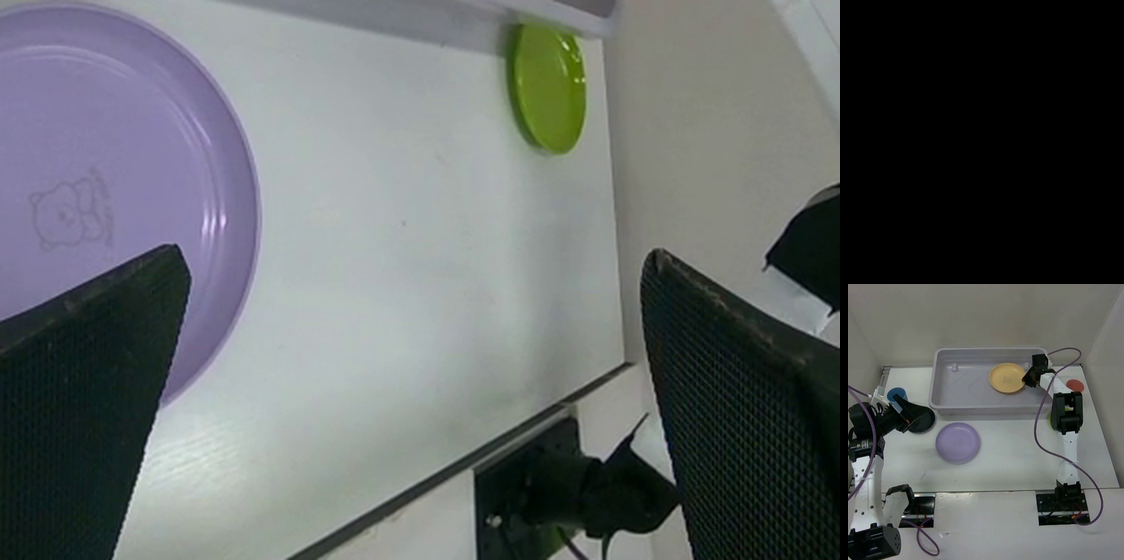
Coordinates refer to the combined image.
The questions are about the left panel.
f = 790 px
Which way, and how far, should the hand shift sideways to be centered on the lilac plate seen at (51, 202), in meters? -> left 0.177 meters
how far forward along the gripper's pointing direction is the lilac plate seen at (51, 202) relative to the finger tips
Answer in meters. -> 0.136 meters
